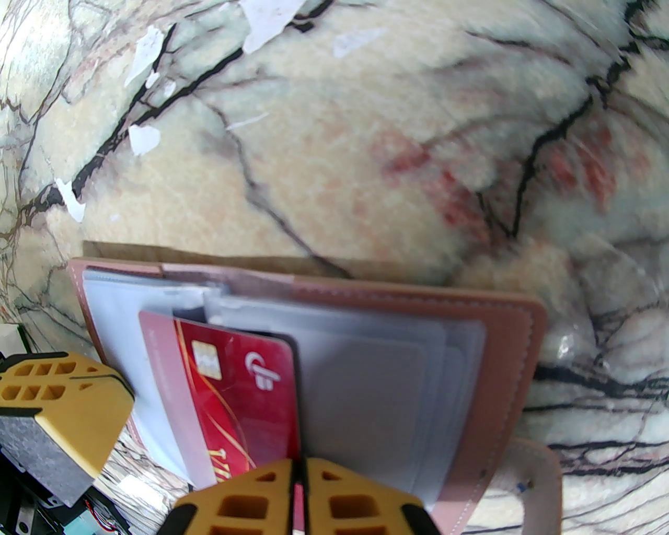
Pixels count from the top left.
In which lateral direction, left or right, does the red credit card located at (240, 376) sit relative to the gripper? Left
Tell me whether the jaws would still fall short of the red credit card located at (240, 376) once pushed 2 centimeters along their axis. No
